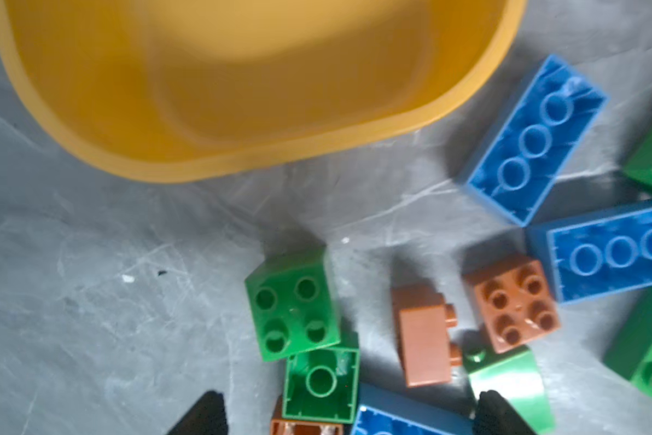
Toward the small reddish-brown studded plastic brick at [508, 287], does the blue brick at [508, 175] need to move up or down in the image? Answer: down
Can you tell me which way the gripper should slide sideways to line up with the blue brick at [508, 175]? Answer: right
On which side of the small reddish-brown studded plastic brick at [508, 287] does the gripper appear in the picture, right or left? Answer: left
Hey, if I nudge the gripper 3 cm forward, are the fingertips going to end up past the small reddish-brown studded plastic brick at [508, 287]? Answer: no
